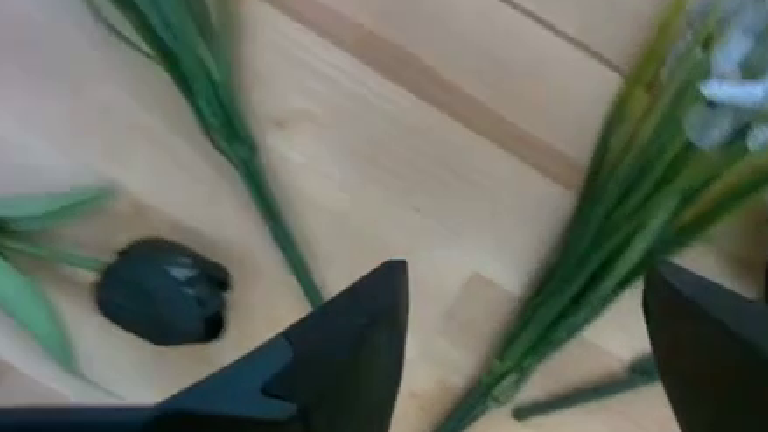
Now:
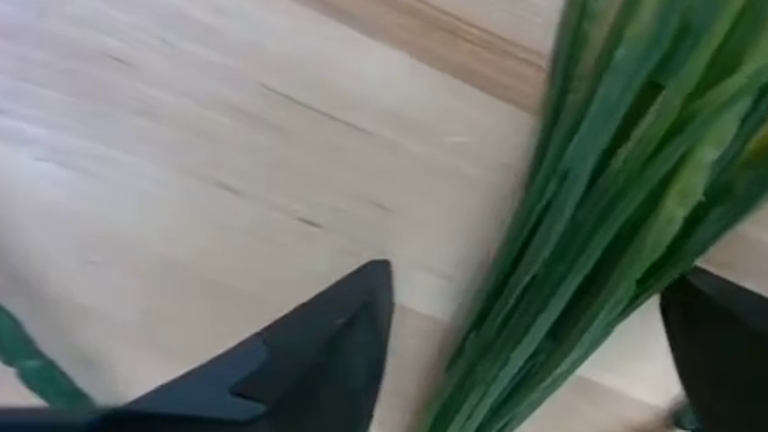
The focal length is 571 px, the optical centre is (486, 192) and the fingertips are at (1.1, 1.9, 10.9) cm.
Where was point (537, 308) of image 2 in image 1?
[566, 287]
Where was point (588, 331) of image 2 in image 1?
[587, 303]
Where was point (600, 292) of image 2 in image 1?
[601, 281]
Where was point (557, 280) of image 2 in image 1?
[577, 273]
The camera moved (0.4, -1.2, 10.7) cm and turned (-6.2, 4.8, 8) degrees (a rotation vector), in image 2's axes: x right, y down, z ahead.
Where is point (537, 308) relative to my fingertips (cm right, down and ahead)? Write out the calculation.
Same point in image 1: (566, 287)
Lens distortion: small
Without the rotation = (566, 287) rotated by (6.2, -4.8, -8) degrees = (525, 216)
Parallax in y = 216 − 308 = -92 px
Pixels from centre = 216 − 192 = 24 px
Depth = (focal length × move down − pixels from centre × move ahead) ÷ parallax = (571 × (-1.2) − 24 × 10.7) ÷ (-92) = (-685.2 − 256.8) ÷ (-92) = -942 ÷ (-92) = 10.2 cm
Right of the camera = (x − centre x) × depth ÷ focal length = (537 − 486) × 10.2 ÷ 571 = 0.9 cm
Down from the camera = (y − centre y) × depth ÷ focal length = (308 − 192) × 10.2 ÷ 571 = 2.1 cm
From the fingertips = (right, down, depth) − fingertips = (0.9, 2.1, 10.2) − (1.1, 1.9, 10.9) = (-0.2, 0.2, -0.7) cm
Between the fingers? yes
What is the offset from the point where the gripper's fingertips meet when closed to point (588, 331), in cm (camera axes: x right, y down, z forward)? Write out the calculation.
Same point in image 1: (587, 303)
Lens distortion: small
Without the rotation = (587, 303) rotated by (6.2, -4.8, -8) degrees = (547, 228)
Parallax in y = 228 − 331 = -103 px
Pixels from centre = 228 − 192 = 36 px
Depth = (focal length × move down − pixels from centre × move ahead) ÷ parallax = (571 × (-1.2) − 36 × 10.7) ÷ (-103) = (-685.2 − 385.2) ÷ (-103) = -1070.4 ÷ (-103) = 10.4 cm
Right of the camera = (x − centre x) × depth ÷ focal length = (588 − 486) × 10.4 ÷ 571 = 1.9 cm
Down from the camera = (y − centre y) × depth ÷ focal length = (331 − 192) × 10.4 ÷ 571 = 2.5 cm
From the fingertips = (right, down, depth) − fingertips = (1.9, 2.5, 10.4) − (1.1, 1.9, 10.9) = (0.8, 0.6, -0.5) cm
Between the fingers? yes
